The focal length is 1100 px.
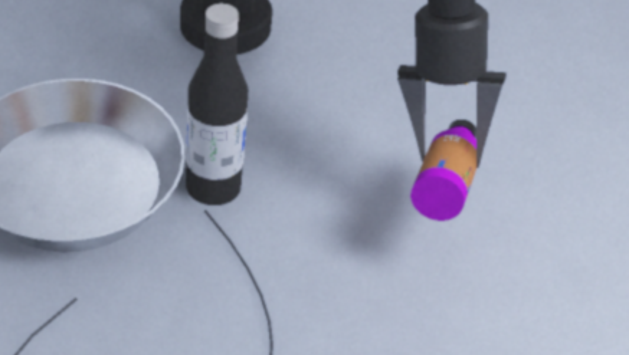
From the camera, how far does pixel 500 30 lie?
55.65 inches

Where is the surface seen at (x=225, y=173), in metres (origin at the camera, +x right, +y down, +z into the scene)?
(-0.091, -0.004, 1.122)

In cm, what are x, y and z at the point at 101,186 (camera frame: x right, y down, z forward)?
(-22.6, 0.9, 115.2)

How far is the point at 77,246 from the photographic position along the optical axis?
1.069m

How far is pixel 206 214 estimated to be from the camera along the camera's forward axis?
114.3cm

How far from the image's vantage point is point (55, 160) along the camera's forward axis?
46.12 inches

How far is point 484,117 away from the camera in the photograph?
1040mm

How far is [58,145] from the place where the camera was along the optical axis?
3.895 ft

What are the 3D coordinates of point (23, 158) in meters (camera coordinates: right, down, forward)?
(-0.315, -0.020, 1.168)

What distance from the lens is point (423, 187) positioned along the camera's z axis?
3.389ft

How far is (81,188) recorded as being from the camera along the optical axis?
1.146m

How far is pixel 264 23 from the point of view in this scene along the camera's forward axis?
4.351 feet
